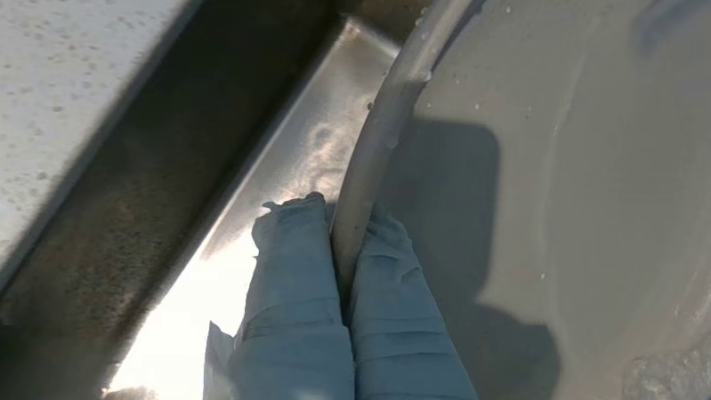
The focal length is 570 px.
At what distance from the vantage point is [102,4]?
242 millimetres

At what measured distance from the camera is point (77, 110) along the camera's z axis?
23.1 centimetres

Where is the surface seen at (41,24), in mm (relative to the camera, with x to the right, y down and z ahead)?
(-134, -76, 235)

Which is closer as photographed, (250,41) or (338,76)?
(250,41)

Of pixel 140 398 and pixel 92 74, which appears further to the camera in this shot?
pixel 140 398

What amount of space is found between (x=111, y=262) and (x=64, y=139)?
4.28 inches

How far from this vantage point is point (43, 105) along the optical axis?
229mm

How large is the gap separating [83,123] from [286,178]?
235 mm

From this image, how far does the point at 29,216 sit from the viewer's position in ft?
0.720

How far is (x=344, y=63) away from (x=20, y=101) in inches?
11.76

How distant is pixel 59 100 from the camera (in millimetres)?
230

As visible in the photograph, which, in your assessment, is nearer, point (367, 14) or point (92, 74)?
point (92, 74)

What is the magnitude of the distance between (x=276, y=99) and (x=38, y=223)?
0.862ft

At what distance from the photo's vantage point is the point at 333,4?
465 mm

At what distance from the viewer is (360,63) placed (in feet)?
1.606

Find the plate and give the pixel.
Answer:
(596, 194)

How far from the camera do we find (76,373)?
35.3cm

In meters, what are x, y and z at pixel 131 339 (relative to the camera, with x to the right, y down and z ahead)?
(-0.170, 0.105, 0.410)
